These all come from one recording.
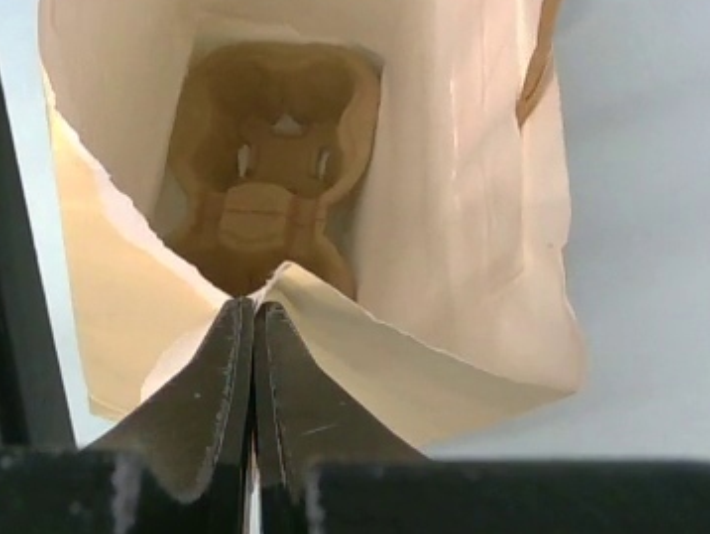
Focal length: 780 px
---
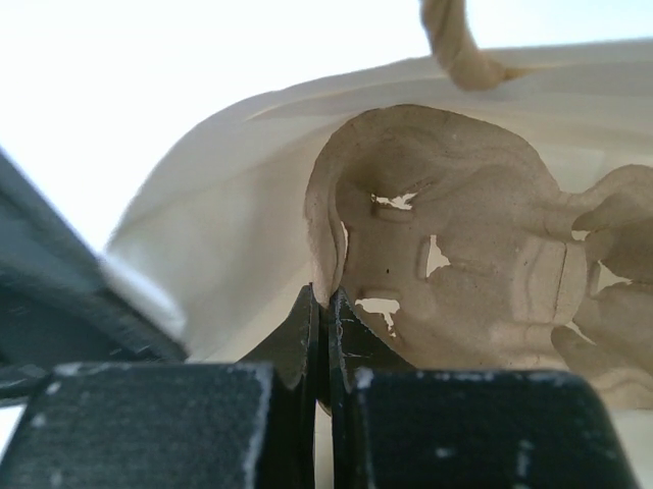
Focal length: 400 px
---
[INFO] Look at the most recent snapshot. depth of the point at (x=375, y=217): 0.157 meters
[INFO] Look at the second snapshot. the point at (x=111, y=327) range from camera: 0.088 meters
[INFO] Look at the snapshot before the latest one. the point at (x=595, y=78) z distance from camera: 0.455 meters
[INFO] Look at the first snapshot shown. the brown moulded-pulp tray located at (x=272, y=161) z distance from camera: 0.400 meters
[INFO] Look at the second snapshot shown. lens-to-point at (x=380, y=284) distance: 0.163 meters
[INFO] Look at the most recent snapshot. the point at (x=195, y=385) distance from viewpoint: 0.033 meters
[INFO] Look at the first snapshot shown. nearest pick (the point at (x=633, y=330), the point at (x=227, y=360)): the point at (x=227, y=360)
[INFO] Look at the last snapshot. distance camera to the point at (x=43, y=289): 0.076 meters
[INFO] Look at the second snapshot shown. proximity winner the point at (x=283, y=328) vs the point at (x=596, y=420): the point at (x=596, y=420)
